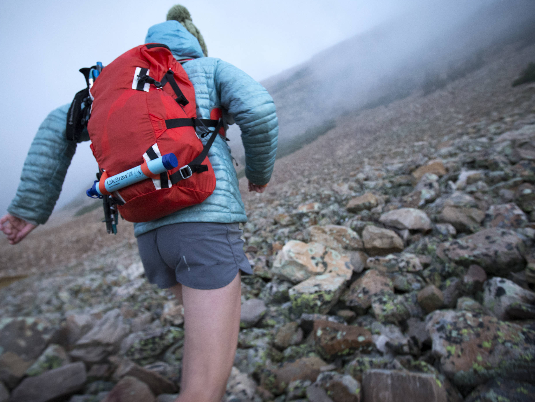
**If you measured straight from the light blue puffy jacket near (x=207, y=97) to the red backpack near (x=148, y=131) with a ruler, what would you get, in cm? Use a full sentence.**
The light blue puffy jacket near (x=207, y=97) and the red backpack near (x=148, y=131) are 26.4 centimeters apart.

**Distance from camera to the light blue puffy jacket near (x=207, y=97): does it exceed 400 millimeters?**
Yes.

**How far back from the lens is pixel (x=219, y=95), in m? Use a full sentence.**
The estimated depth of pixel (x=219, y=95) from the camera is 0.980 meters.

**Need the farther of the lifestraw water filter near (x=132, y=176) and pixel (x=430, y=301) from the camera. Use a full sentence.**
From the camera's viewpoint, the farther of the lifestraw water filter near (x=132, y=176) and pixel (x=430, y=301) is pixel (x=430, y=301).

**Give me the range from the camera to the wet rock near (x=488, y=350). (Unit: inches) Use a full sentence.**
The estimated depth of the wet rock near (x=488, y=350) from the camera is 36.2 inches.

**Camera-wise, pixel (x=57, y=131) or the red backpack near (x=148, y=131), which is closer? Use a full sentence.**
The nearer to the camera, of pixel (x=57, y=131) and the red backpack near (x=148, y=131), is the red backpack near (x=148, y=131).

